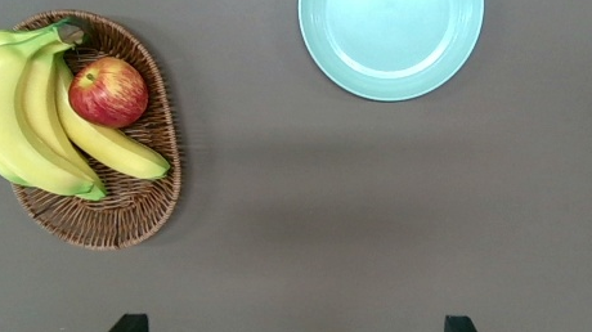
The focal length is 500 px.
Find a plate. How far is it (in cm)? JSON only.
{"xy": [390, 7], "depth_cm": 54.8}
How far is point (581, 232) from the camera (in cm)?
60.7
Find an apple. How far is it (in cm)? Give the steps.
Pixel: (110, 90)
Edges: (83, 68), (135, 120)
Apparent size = √((135 − 83)² + (120 − 68)²) = 74 px
Physical size ≈ 7.4 cm
Distance from the camera = focal length × physical size ÷ apparent size = 500 × 7.4 ÷ 74 = 50.0 cm
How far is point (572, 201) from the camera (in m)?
0.60
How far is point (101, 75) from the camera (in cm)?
50.9
